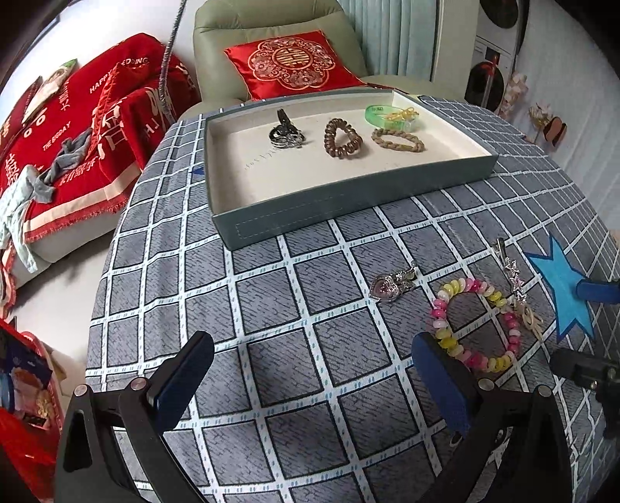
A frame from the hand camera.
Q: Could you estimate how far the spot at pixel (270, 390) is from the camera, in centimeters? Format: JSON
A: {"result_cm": 11}
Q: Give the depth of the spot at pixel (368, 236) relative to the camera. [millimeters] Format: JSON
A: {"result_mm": 166}
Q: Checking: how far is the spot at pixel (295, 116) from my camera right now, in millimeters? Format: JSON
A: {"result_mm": 286}
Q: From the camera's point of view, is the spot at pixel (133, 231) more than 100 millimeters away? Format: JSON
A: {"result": true}
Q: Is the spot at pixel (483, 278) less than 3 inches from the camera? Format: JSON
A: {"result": false}
